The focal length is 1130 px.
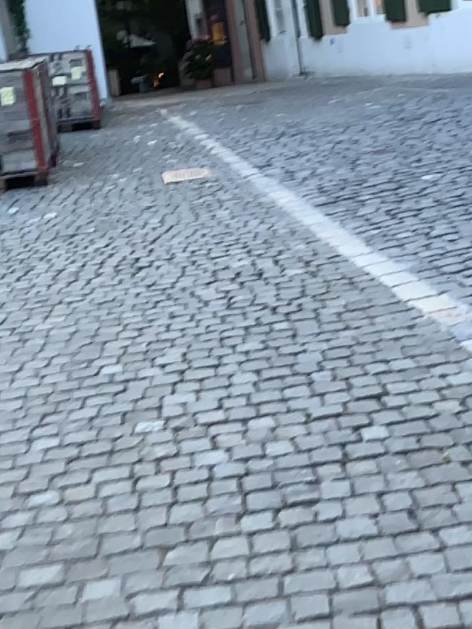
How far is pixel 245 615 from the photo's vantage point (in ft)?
7.94

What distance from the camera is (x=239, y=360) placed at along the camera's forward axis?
407 centimetres

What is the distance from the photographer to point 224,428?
11.3ft

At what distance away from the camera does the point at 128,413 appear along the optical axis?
145 inches

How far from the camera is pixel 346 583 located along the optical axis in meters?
2.50

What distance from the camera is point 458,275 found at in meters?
4.74

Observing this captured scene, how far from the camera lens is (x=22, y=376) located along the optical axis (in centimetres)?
417

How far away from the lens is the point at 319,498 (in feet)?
9.57
